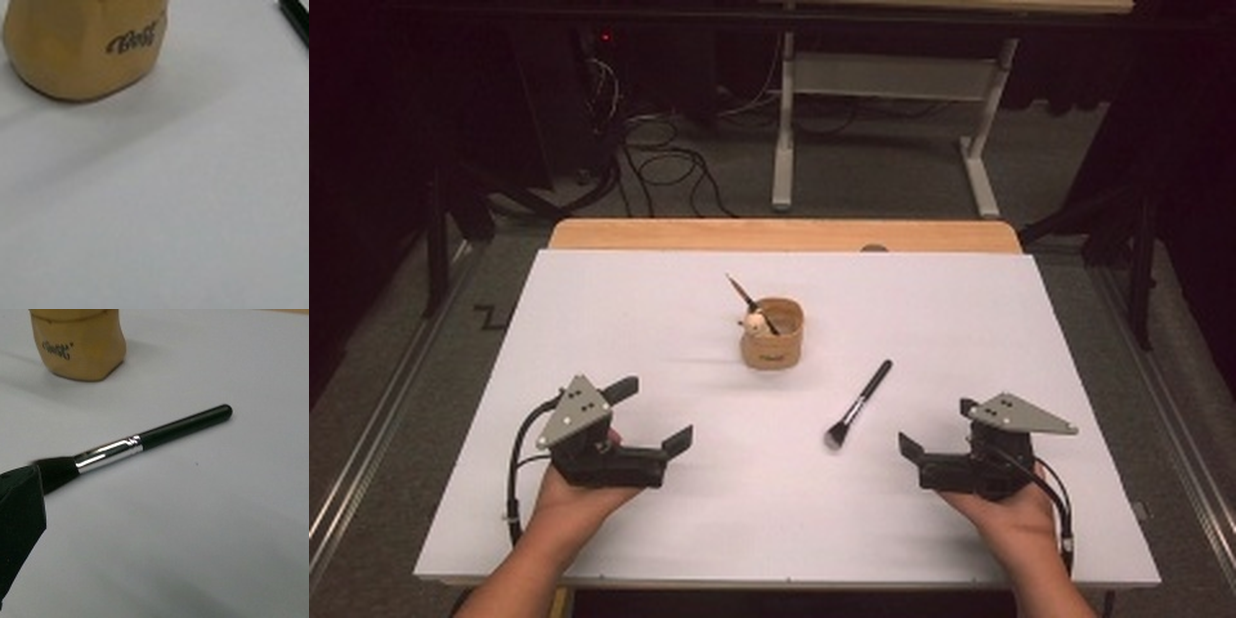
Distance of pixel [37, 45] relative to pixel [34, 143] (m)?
0.046 meters
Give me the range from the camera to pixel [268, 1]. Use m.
0.390 meters
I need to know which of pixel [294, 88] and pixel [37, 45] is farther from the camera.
pixel [294, 88]
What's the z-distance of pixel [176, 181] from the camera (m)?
0.243 meters
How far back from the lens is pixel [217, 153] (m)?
0.261 meters
